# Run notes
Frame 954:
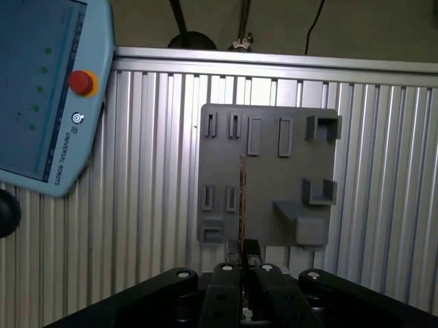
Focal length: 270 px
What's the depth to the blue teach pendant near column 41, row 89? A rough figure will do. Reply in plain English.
It's roughly 38cm from the lens.

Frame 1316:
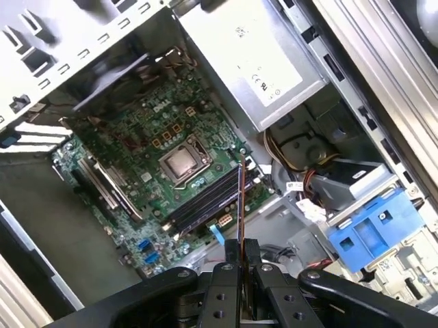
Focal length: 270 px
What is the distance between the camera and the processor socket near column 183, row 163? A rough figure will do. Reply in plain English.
The depth is 39cm.

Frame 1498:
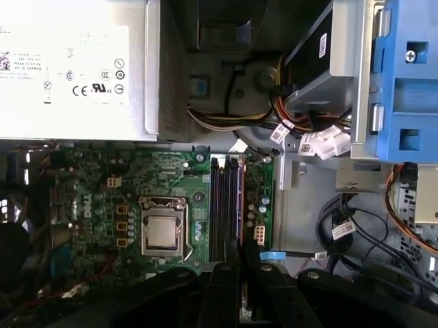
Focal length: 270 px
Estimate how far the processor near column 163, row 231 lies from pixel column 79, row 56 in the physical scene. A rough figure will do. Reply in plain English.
20cm

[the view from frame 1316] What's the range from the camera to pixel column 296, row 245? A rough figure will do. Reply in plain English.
36cm or so.

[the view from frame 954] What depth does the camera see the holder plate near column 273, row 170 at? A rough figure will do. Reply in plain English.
41cm from the camera.

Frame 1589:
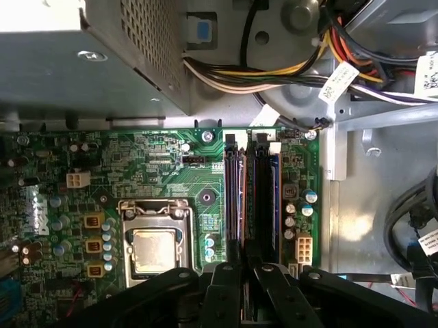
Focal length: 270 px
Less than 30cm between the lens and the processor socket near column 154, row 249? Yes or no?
Yes.

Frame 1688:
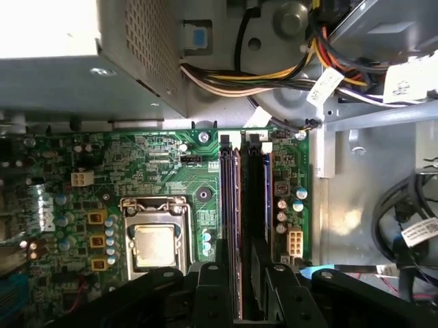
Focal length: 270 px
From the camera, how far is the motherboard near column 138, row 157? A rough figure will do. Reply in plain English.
20cm or so.

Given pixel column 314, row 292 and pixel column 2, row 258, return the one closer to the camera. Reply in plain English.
The closer one is pixel column 314, row 292.

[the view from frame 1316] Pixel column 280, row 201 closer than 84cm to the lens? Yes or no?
Yes.

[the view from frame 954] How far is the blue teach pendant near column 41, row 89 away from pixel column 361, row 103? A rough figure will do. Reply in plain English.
Best guess: 48cm.

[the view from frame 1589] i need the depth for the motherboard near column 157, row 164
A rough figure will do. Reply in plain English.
Looks like 19cm.

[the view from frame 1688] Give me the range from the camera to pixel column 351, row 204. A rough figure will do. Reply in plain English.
22cm from the camera.

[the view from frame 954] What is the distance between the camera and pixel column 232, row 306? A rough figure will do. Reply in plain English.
I'd say 9cm.

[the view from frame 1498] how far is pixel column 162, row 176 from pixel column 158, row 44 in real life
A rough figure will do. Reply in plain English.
Close to 17cm.

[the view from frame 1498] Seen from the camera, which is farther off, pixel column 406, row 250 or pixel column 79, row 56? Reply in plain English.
It would be pixel column 406, row 250.

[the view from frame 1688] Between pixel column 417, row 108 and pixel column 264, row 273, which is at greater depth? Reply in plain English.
Farther: pixel column 264, row 273

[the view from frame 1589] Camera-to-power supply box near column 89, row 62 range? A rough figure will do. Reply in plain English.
Around 7cm.

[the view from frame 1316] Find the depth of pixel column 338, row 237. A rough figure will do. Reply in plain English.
Close to 25cm.

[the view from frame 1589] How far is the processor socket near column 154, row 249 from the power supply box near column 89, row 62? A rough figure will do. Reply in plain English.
I get 15cm.

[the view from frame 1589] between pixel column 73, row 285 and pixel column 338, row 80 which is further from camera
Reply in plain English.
Pixel column 73, row 285 is deeper.

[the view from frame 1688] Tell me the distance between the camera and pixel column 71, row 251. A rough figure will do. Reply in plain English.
It's about 21cm away.

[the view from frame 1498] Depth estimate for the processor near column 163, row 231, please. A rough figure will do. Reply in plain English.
About 29cm from the camera.

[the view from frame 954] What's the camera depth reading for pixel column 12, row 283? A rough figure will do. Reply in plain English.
Its depth is about 44cm.

